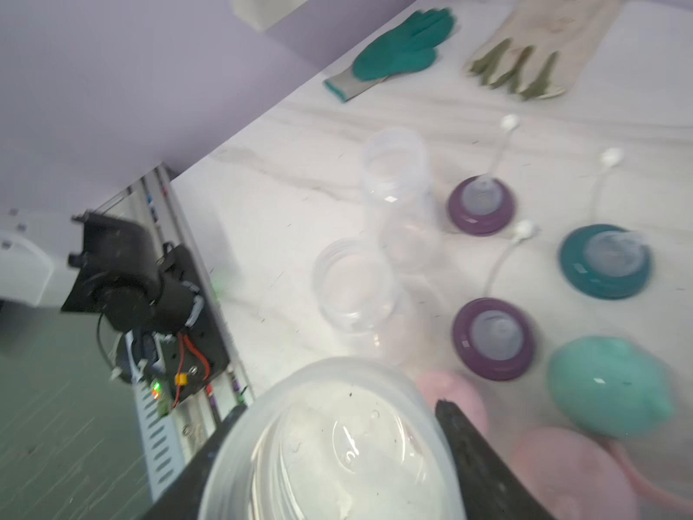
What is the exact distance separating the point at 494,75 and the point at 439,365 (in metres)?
0.38

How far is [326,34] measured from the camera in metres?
0.54

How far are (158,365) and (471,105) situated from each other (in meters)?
0.51

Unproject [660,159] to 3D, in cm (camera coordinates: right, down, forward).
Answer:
(33.1, -9.9, 31.0)

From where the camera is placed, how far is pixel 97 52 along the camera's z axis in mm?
390

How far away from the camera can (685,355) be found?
23.9cm

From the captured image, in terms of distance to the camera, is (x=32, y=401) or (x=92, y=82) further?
(x=92, y=82)

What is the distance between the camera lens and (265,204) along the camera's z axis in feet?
1.41

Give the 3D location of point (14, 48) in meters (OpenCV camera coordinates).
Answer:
(-0.413, -0.245, 0.349)

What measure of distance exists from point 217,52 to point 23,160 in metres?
0.33

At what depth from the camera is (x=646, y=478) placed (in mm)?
215

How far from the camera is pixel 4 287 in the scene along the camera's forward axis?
0.22 meters

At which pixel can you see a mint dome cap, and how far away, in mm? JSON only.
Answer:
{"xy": [606, 387], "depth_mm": 209}

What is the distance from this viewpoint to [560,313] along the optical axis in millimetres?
274

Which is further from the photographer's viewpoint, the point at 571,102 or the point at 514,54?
the point at 514,54

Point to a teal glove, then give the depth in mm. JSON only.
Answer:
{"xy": [399, 49], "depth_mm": 476}

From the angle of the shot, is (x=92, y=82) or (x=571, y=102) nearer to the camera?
(x=571, y=102)

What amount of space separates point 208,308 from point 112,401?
150 mm

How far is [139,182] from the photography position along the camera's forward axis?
1.764 ft
